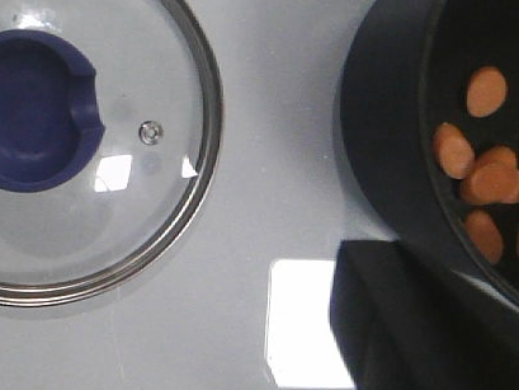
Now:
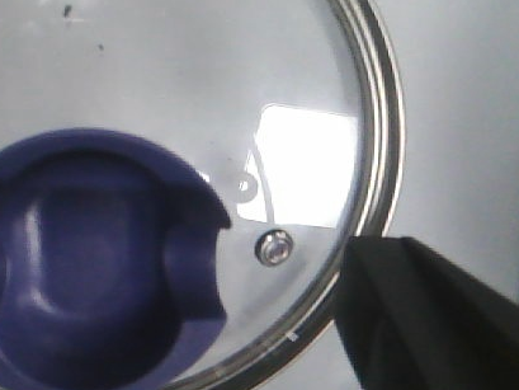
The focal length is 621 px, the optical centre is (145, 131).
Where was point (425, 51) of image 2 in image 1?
[220, 19]
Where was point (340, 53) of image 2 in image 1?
[171, 28]
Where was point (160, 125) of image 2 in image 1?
hidden
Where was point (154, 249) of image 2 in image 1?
[62, 106]
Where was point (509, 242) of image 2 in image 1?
[314, 130]
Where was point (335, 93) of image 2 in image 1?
[175, 51]
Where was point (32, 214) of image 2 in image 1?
out of view
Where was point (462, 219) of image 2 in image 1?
[277, 119]
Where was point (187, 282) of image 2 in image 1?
[80, 117]
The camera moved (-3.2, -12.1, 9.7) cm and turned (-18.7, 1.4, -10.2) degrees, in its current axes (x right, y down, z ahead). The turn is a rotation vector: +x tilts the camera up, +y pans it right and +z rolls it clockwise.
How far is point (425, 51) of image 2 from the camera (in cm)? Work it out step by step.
Same point in image 1: (220, 19)
Lens distortion: small
Corrected for the turn = (220, 19) rotated by (18.7, -1.4, 10.2) degrees = (253, -194)
Shift in y = -194 - 51 = -245 px
Pixels from centre = -194 - 131 = -325 px
Depth = (focal length · move down - pixels from centre · move ahead) / shift = (621 · (-12.1) - (-325) · 9.7) / (-245) = (-7514.1 - (-3152.5)) / (-245) = -4361.6 / (-245) = 17.8 cm
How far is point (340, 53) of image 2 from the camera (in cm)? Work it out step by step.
Same point in image 1: (171, 28)
Lens distortion: small
Corrected for the turn = (171, 28) rotated by (18.7, -1.4, 10.2) degrees = (197, -193)
Shift in y = -193 - 53 = -246 px
Pixels from centre = -193 - 131 = -324 px
Depth = (focal length · move down - pixels from centre · move ahead) / shift = (621 · (-12.1) - (-324) · 9.7) / (-246) = (-7514.1 - (-3142.8)) / (-246) = -4371.3 / (-246) = 17.8 cm
